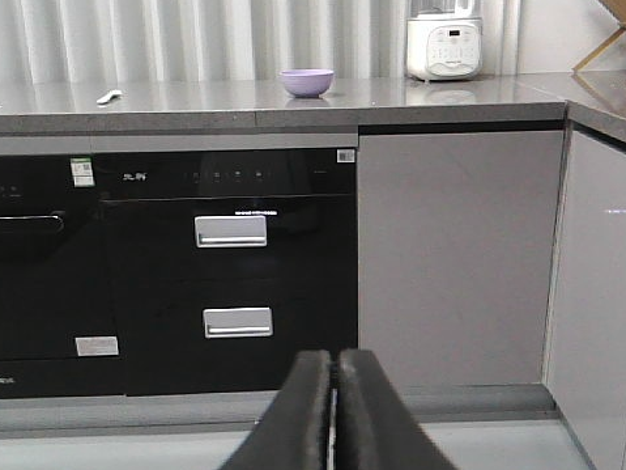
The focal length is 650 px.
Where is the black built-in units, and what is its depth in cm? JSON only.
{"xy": [143, 271], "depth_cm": 151.9}
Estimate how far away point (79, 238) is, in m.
1.49
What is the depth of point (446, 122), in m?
1.41
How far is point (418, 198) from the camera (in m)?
1.47
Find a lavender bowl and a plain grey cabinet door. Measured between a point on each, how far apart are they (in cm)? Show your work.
Lavender bowl: at (307, 81), depth ~ 150.6 cm
Plain grey cabinet door: at (455, 258), depth ~ 152.4 cm
Offset in the image plane ~ 53.7 cm
Depth offset = 152.4 - 150.6 = 1.8 cm
Distance = sqrt(offset in the image plane**2 + depth offset**2) = sqrt(53.7**2 + 1.8**2) = 53.7 cm
